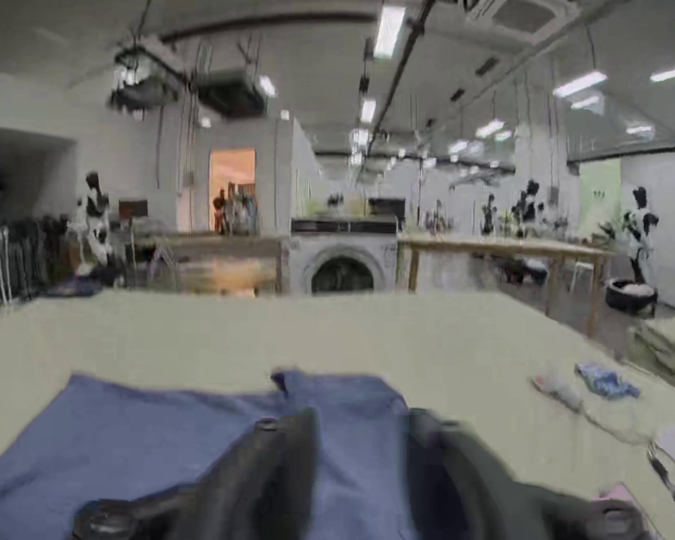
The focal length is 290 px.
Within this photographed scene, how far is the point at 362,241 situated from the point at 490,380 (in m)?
1.147

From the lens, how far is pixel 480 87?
23.771 ft

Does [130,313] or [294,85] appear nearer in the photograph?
[130,313]

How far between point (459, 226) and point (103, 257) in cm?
798.9

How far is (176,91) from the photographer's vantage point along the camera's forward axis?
495.3 cm

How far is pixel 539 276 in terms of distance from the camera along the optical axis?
3.615m

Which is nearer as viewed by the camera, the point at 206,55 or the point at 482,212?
the point at 206,55

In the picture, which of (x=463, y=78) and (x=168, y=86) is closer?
(x=168, y=86)

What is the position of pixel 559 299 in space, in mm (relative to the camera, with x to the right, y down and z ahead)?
(2825, 357, 3020)

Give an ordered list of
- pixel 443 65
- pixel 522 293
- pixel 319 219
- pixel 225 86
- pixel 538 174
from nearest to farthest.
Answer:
pixel 319 219 → pixel 522 293 → pixel 225 86 → pixel 538 174 → pixel 443 65

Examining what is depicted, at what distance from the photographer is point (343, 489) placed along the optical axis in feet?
0.916

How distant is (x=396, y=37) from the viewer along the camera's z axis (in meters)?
3.202

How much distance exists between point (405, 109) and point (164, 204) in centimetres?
739.9

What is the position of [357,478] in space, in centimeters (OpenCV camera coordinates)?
(2.0, 25.3, 29.6)

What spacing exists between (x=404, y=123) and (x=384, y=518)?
381.69 inches

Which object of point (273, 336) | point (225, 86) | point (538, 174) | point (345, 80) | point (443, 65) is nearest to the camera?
point (273, 336)

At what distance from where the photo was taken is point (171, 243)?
1.673 meters

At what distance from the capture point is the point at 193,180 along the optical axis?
6.128 metres

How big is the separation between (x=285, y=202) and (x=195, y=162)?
243.0 cm

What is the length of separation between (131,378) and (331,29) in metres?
7.414

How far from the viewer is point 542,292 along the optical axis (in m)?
3.531

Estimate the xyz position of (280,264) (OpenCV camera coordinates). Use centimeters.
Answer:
(-36.0, -3.4, 184.1)

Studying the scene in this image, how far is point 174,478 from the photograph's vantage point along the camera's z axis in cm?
27.1
